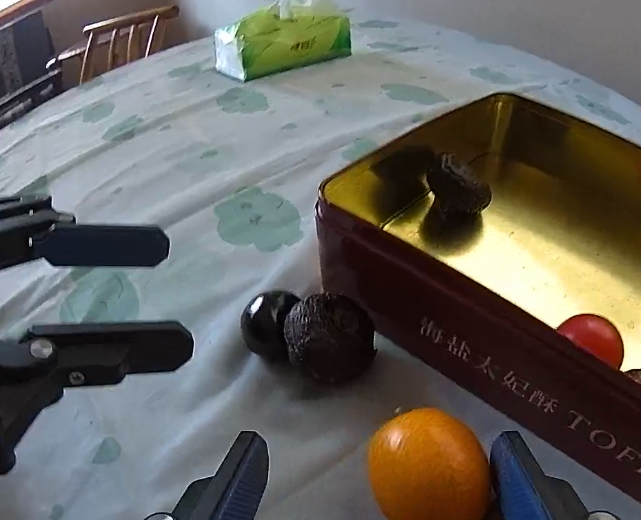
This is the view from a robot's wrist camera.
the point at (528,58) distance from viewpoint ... 47 cm
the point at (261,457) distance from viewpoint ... 10 cm
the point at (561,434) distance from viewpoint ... 12 cm
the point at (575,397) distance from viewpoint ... 11 cm
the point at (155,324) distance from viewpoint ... 12 cm
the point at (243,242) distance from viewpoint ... 22 cm
